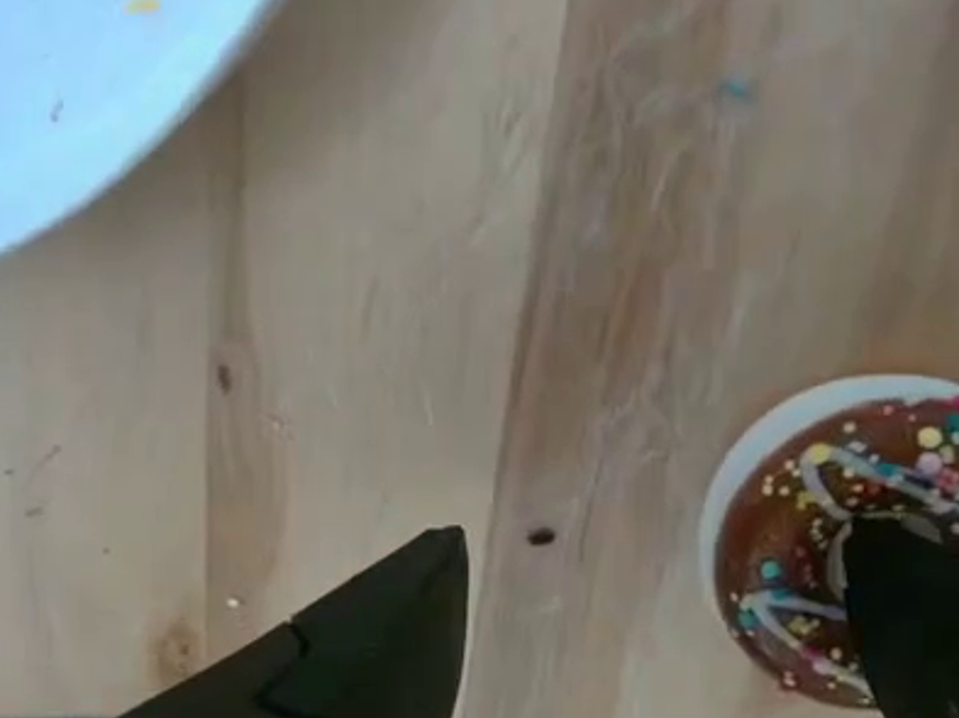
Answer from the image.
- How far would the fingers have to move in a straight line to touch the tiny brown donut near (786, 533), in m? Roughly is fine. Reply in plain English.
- The straight-line distance between the gripper tips and the tiny brown donut near (786, 533) is 0.02 m.
